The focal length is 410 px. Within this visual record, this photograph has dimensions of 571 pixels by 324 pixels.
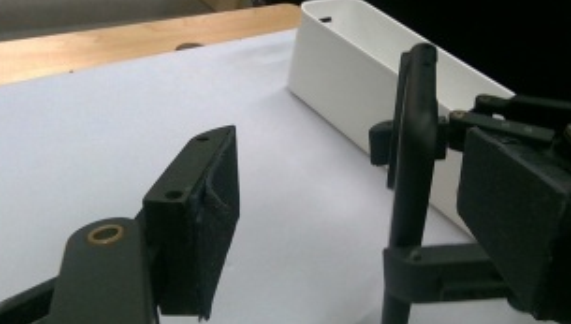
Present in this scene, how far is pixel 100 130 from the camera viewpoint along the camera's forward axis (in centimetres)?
34.4

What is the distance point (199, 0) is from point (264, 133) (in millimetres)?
1996

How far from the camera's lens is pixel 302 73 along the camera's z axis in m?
0.415

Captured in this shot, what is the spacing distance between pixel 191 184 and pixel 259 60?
0.420 meters

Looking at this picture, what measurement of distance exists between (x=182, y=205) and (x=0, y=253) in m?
0.242

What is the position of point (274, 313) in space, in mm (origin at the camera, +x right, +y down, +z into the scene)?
(-7, 97, 263)

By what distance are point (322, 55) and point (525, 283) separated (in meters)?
0.334

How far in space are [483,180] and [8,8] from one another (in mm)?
2063

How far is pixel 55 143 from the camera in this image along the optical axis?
32.4cm

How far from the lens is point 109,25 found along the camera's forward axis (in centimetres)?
176.5

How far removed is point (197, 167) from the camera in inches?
3.28

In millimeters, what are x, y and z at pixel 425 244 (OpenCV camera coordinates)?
(117, 68, 332)

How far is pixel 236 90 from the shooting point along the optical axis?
1.398 ft

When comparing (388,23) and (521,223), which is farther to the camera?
(388,23)

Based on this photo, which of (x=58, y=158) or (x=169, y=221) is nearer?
(x=169, y=221)

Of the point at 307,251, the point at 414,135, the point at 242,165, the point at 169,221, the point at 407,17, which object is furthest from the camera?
the point at 407,17

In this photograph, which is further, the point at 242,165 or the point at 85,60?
the point at 85,60

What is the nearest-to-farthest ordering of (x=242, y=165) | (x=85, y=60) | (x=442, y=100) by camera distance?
(x=242, y=165) → (x=442, y=100) → (x=85, y=60)

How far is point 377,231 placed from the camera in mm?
331

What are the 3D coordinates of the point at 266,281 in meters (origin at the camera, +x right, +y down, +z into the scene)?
(-0.012, 0.081, 0.277)

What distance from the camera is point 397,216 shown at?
13.7 cm

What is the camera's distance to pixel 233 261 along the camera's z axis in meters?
0.284

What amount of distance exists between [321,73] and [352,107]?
0.047 meters
